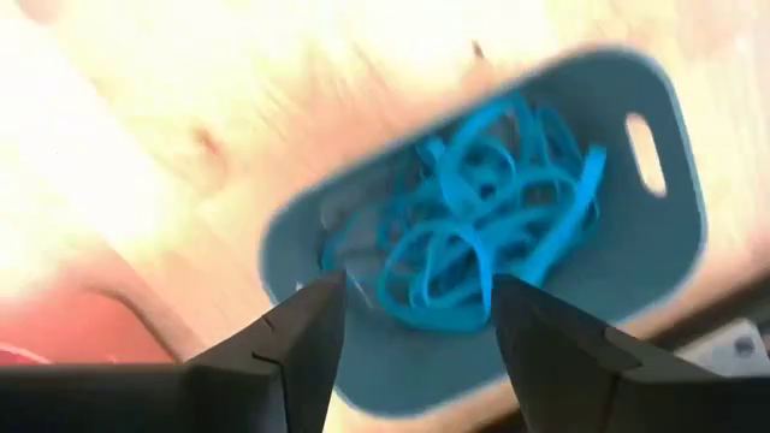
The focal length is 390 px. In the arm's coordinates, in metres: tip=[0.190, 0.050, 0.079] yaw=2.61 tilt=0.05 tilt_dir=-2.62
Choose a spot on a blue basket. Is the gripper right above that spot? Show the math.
Blue basket: at (407, 367)
Going straight down, the gripper lands at: (404, 209)
Error right in the picture ≈ 0.001 m
Error up in the picture ≈ -0.067 m
Picture right, in the arm's axes = (cos(yaw), sin(yaw)) = (cos(2.61), sin(2.61)) = (-0.862, 0.507)
Picture up, in the arm's axes = (-sin(yaw), cos(yaw)) = (-0.507, -0.862)
Move = error right × picture right + error up × picture up = 0.001 × (-0.862, 0.507) + (-0.067) × (-0.507, -0.862) = (0.033, 0.058) m
New position = tip + move = (0.190, 0.050) + (0.033, 0.058) = (0.223, 0.108) m
Length of the move = √(0.033² + 0.058²) = 0.067 m
Lined up (within 0.02 m)? 0.067 ≥ 0.02, so no
